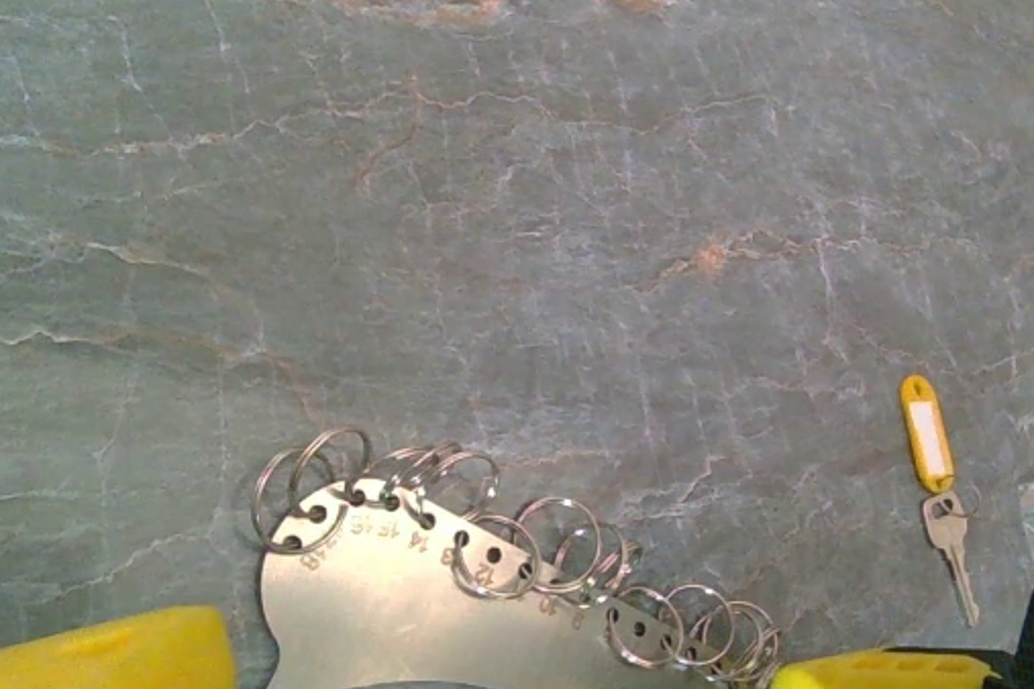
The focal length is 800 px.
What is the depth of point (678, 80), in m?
0.299
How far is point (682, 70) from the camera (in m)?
0.302
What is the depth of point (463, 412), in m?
0.213
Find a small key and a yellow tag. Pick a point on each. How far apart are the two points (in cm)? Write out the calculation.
Small key: at (953, 557), depth ≈ 31.8 cm
Yellow tag: at (926, 431), depth ≈ 32.7 cm
Offset across the image ≈ 5.0 cm
Depth offset = 32.7 - 31.8 = 0.9 cm
Distance = sqrt(offset across the image^2 + depth offset^2) = sqrt(5.0^2 + 0.9^2) = 5.1 cm
